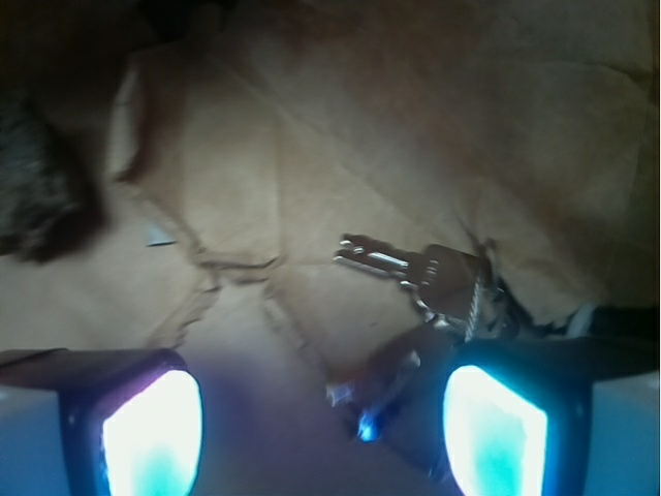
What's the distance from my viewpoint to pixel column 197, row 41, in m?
0.106

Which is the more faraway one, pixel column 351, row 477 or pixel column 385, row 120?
pixel column 385, row 120

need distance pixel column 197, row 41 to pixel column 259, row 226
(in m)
0.065

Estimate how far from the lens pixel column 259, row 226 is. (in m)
0.101

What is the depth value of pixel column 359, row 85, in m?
0.104

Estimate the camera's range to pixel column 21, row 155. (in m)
0.072

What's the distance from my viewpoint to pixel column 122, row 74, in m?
0.103

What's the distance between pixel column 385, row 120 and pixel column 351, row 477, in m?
0.103

